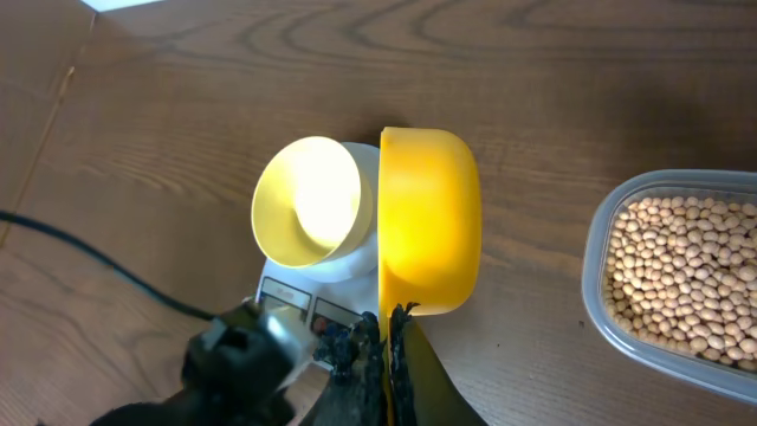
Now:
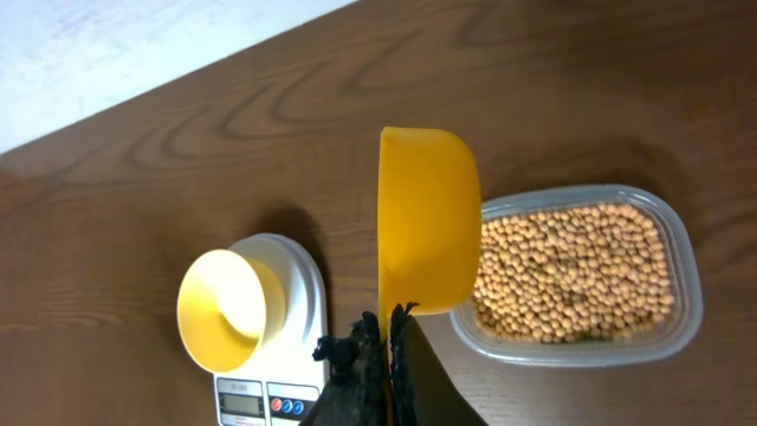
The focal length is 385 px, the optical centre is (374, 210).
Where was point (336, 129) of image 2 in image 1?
[483, 59]
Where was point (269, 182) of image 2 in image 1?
[386, 97]
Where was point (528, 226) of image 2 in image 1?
[724, 215]
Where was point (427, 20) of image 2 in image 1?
out of view
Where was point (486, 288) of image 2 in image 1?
[634, 273]
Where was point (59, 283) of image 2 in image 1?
[138, 140]
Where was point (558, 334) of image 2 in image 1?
[731, 355]
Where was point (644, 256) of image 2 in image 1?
out of view
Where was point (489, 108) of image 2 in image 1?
[689, 78]
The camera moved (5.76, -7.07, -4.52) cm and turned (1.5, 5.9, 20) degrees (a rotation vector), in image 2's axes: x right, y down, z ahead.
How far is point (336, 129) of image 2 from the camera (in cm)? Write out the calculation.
Same point in image 1: (483, 59)
Lens distortion: small
With the camera's turn undone = (483, 59) rotated by (-1.5, -5.9, -20) degrees = (387, 52)
Parallax in y = 52 − 129 = -77 px
Pixels from centre = 52 − 210 = -158 px
Depth = (focal length × move down − pixels from centre × move ahead) / parallax = (385 × (-7.07) − (-158) × (-4.52)) / (-77) = (-2721.95 − 714.16) / (-77) = -3436.11 / (-77) = 44.6 cm
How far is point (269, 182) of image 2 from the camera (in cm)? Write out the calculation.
Same point in image 1: (386, 97)
Lens distortion: small
With the camera's turn undone = (386, 97) rotated by (-1.5, -5.9, -20) degrees = (309, 116)
Parallax in y = 116 − 182 = -66 px
Pixels from centre = 116 − 210 = -94 px
Depth = (focal length × move down − pixels from centre × move ahead) / parallax = (385 × (-7.07) − (-94) × (-4.52)) / (-66) = (-2721.95 − 424.88) / (-66) = -3146.83 / (-66) = 47.7 cm
